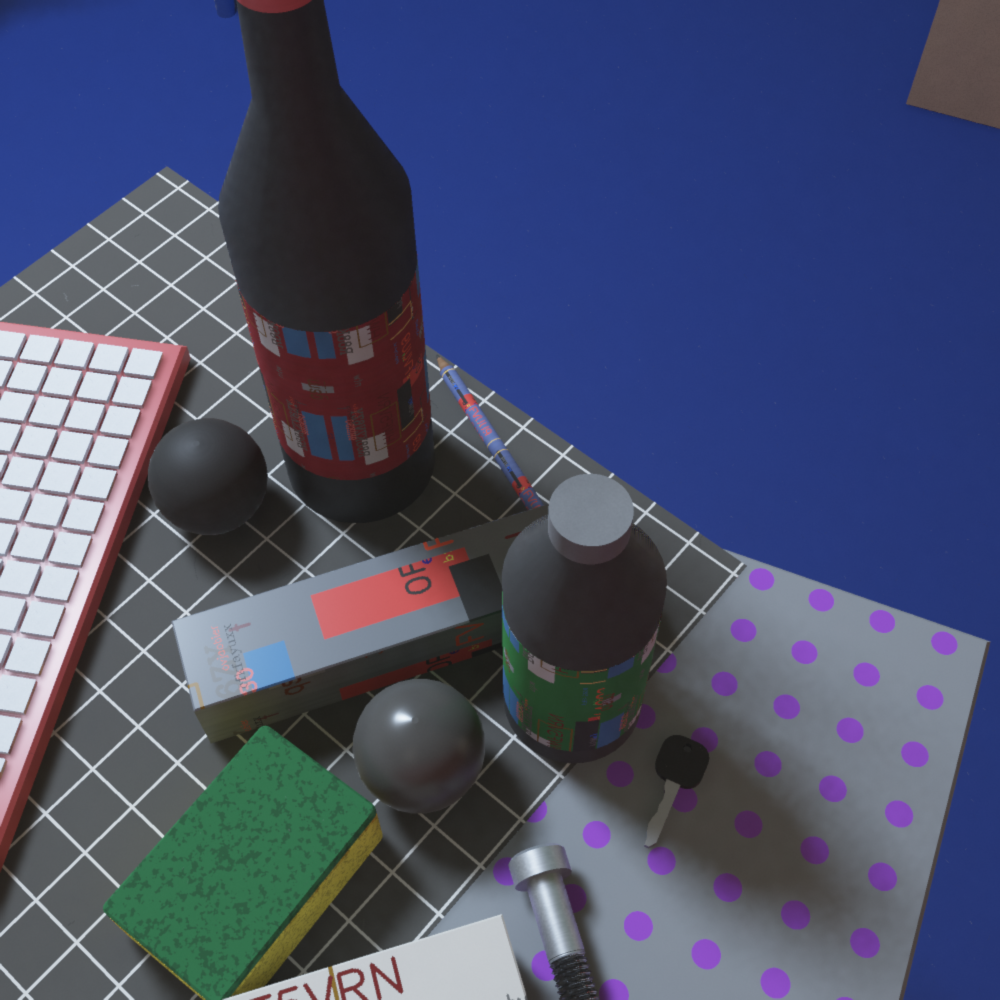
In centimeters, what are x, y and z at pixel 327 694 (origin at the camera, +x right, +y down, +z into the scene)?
(-7.8, 8.8, 59.0)

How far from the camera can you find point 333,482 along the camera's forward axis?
24.45 inches

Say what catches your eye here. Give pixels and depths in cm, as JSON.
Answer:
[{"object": "sponge", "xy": [246, 869], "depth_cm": 52.3}, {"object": "ball", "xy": [207, 476], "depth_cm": 60.5}]

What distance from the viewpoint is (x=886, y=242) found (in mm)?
1651

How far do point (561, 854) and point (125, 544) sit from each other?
26.6 cm

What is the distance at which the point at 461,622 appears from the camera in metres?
0.579

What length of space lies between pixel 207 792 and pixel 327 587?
0.343 feet

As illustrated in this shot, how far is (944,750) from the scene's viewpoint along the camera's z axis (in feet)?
1.926

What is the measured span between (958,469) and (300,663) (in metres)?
1.089

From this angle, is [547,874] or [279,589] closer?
[547,874]

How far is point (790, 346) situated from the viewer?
1564mm

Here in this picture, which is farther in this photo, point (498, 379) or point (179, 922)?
point (498, 379)

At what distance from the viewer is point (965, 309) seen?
5.225ft

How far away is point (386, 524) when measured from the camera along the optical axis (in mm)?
651

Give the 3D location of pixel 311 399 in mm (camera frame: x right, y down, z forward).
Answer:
(-82, -43, 565)

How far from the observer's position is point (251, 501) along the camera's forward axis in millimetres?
622

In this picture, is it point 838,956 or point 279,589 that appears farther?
point 279,589

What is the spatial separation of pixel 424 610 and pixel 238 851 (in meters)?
0.130
